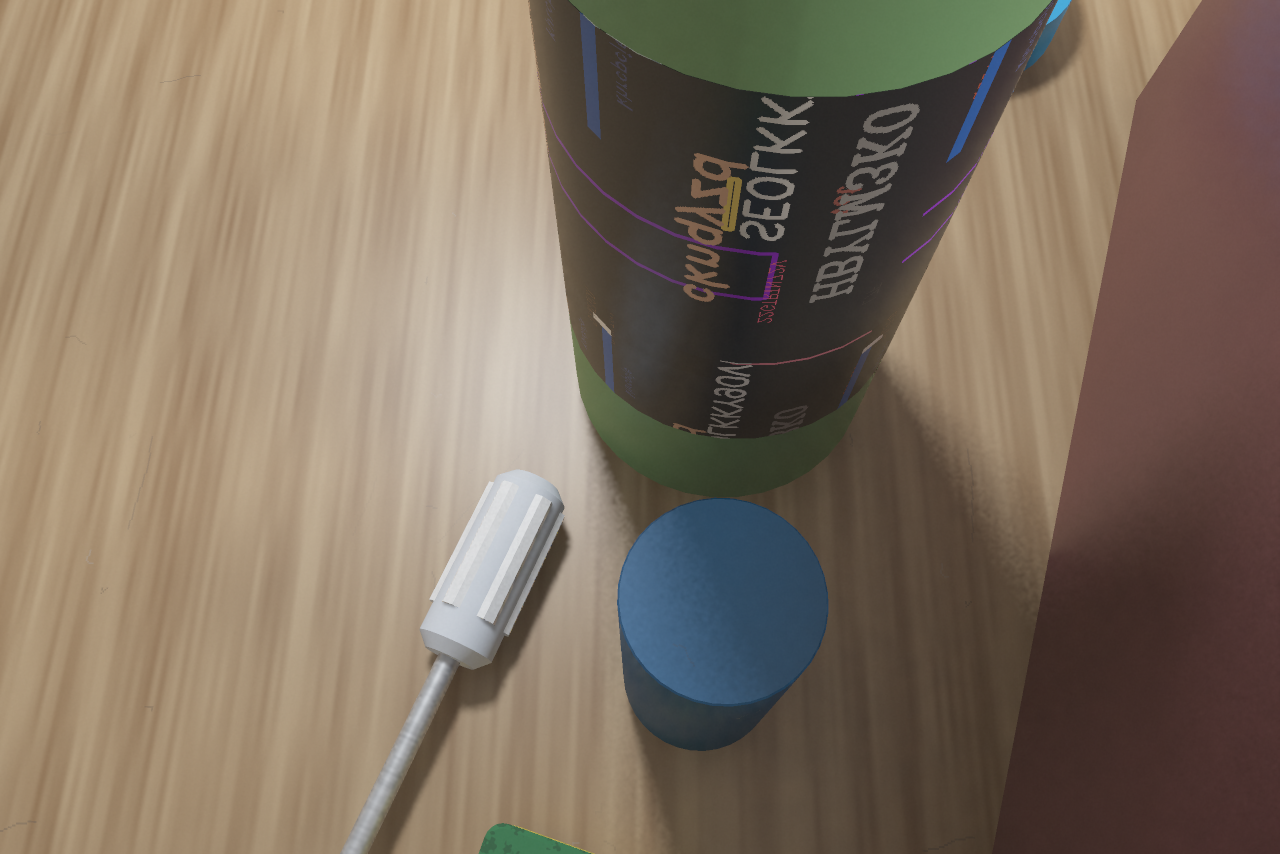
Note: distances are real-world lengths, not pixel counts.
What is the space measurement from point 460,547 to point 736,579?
90 mm

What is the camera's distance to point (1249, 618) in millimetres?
152

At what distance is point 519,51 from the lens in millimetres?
318

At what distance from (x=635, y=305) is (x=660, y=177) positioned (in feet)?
0.135

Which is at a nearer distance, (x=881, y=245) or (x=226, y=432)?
(x=881, y=245)

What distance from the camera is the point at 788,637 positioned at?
17.3cm

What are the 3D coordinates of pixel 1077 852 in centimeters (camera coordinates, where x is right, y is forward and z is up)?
(7.8, 18.7, -7.6)

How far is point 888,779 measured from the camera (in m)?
0.238

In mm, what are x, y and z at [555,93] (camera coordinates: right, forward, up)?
(-12, 154, 49)

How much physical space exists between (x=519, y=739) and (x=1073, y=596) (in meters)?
0.129

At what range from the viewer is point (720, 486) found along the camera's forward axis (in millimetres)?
256

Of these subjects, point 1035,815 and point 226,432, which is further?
point 226,432

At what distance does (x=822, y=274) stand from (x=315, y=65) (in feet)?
0.705

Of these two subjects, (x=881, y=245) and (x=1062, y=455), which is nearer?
(x=881, y=245)

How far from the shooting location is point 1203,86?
251 millimetres

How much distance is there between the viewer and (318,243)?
0.292 meters

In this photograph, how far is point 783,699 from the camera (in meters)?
0.245

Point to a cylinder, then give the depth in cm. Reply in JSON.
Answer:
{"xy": [717, 619], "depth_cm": 17.4}
